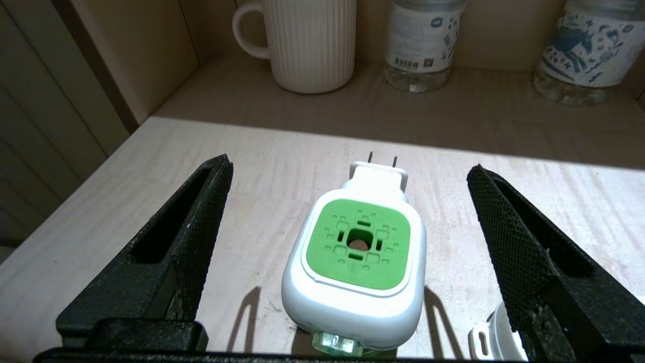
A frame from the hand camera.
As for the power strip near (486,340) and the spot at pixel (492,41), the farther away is the spot at pixel (492,41).
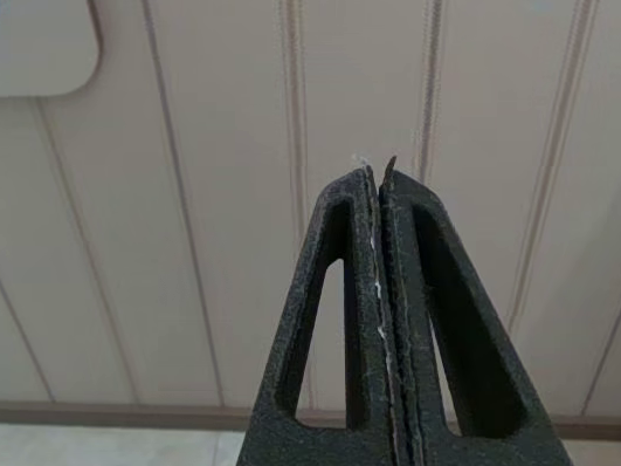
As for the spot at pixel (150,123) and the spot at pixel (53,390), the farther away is the spot at pixel (53,390).
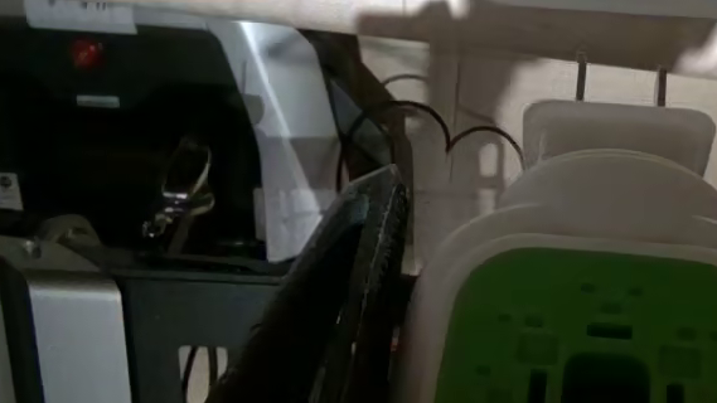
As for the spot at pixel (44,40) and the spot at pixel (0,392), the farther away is the spot at pixel (44,40).
